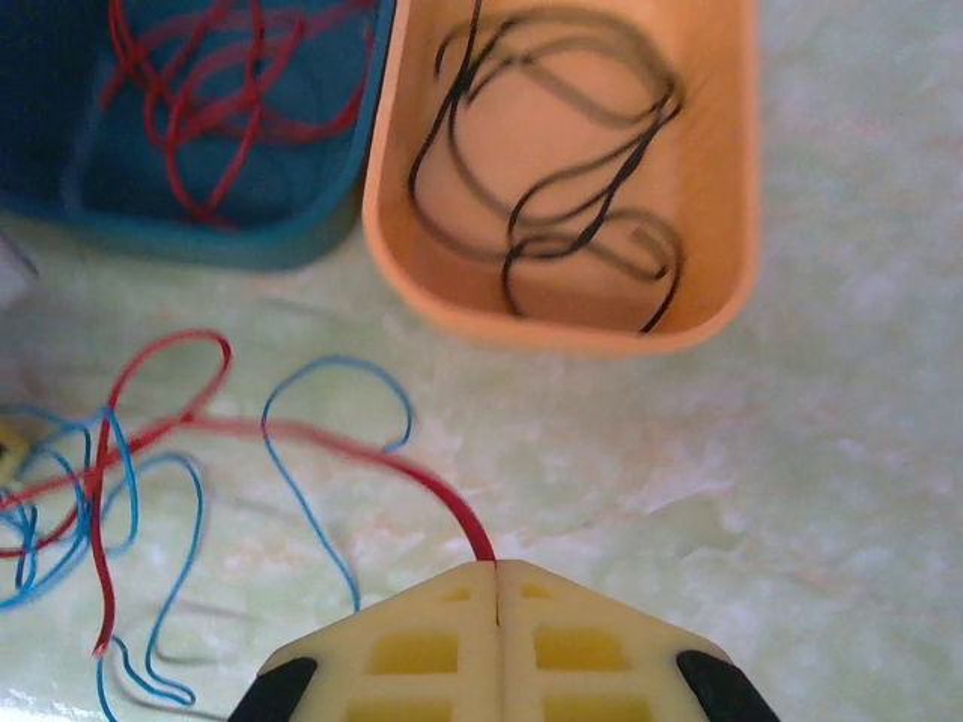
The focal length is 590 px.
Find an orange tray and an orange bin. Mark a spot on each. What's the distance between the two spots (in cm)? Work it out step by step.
Orange tray: at (697, 179), depth ≈ 29.7 cm
Orange bin: at (583, 301), depth ≈ 29.6 cm
Offset across the image ≈ 8.5 cm
Depth offset = 29.7 - 29.6 = 0.1 cm
Total distance = √(offset across the image² + depth offset²) = √(8.5² + 0.1²) = 8.5 cm
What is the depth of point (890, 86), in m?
0.36
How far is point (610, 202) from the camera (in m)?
0.30
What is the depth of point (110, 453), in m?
0.26
